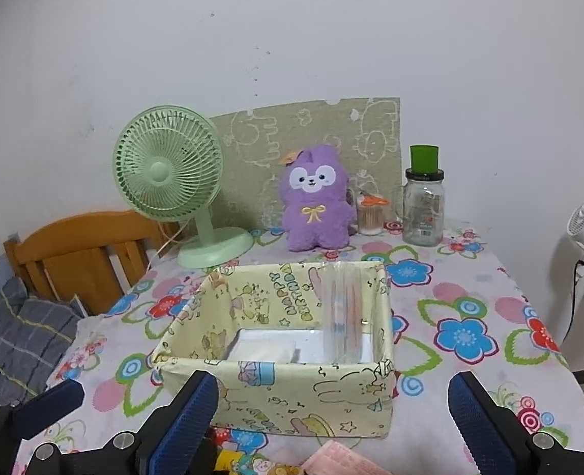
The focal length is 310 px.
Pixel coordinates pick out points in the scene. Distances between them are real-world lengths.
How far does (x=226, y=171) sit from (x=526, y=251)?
77.6 cm

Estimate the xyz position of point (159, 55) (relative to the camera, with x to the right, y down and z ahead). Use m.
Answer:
(-0.332, -0.456, 0.628)

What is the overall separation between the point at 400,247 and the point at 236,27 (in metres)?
0.595

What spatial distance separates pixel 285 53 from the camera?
595 millimetres

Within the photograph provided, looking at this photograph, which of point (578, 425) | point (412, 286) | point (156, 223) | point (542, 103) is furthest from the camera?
point (156, 223)

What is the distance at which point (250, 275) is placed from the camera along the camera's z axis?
35.0 cm

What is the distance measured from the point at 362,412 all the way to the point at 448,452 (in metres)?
0.090

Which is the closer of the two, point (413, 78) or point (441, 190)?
point (441, 190)

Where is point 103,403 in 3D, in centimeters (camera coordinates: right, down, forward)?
(-24.7, 19.3, 30.2)

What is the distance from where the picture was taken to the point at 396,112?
60.4 cm

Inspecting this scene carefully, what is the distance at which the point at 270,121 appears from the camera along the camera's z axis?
662 mm

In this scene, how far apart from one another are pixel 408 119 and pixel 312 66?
0.231 m

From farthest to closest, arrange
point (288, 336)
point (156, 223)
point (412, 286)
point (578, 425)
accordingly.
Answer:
1. point (156, 223)
2. point (412, 286)
3. point (288, 336)
4. point (578, 425)

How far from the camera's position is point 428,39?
1.717 ft

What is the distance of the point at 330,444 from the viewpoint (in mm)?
223

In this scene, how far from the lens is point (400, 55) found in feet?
1.812

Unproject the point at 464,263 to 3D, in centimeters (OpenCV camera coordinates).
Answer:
(29.1, 3.7, 47.4)

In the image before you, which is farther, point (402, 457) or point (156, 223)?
point (156, 223)

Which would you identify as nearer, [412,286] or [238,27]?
[412,286]

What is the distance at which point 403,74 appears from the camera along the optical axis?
1.864 feet

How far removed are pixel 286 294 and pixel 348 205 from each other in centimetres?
30.8

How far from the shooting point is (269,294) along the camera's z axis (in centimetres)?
35.2

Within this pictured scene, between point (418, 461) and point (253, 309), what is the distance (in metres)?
0.247
